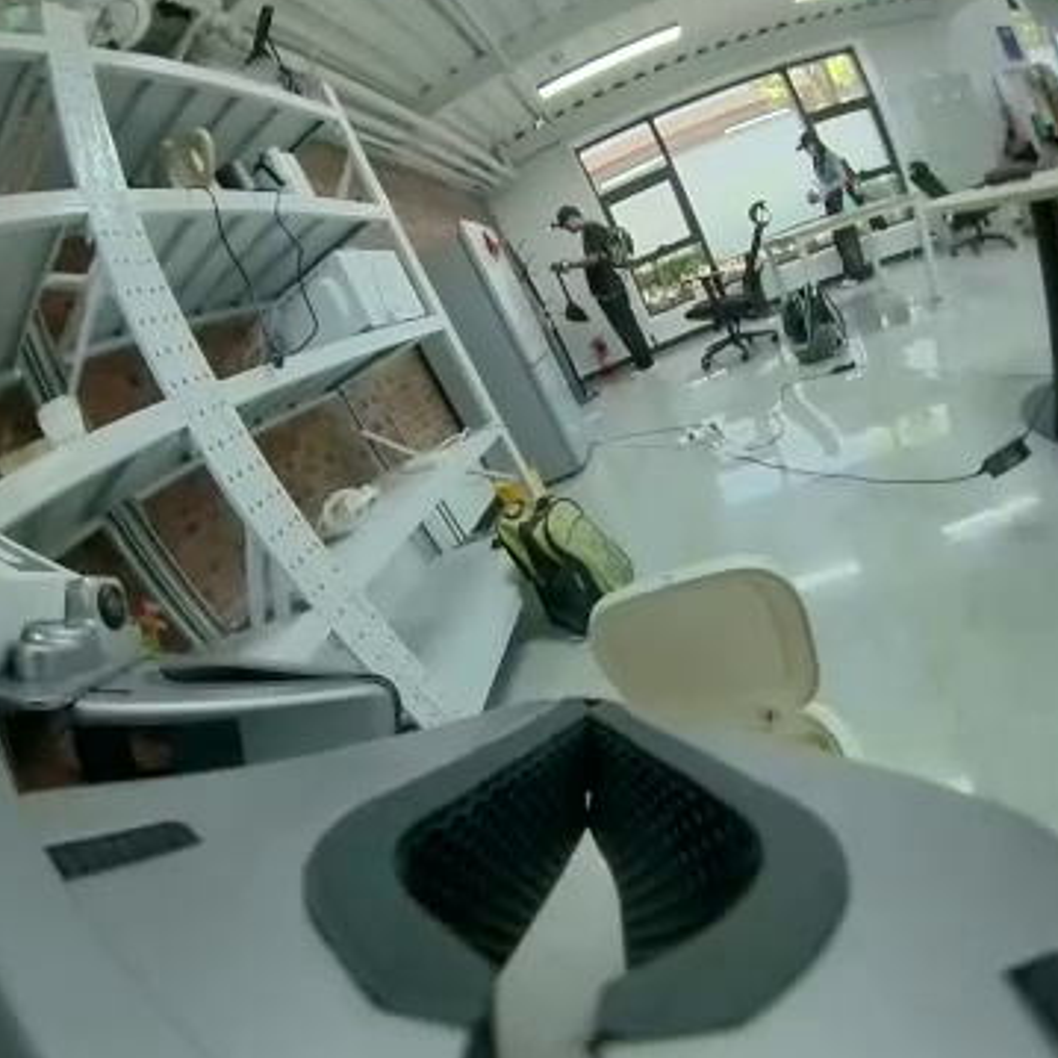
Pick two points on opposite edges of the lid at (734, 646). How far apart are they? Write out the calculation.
Real size ≈ 18.0 cm
Endpoints: (612, 678), (809, 628)
Size in pixels = √((809 - 612)² + (678 - 628)²) = 203 px
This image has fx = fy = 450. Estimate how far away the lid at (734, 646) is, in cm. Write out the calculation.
Distance from the camera = focal length · real size / size in pixels = 450 · 18.0 / 203 = 39.9 cm
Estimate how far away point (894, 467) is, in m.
1.271
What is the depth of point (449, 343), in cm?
141.7
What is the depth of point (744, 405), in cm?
226.6
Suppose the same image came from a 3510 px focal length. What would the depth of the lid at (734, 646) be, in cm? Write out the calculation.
Distance from the camera = focal length · real size / size in pixels = 3510 · 18.0 / 203 = 311.2 cm
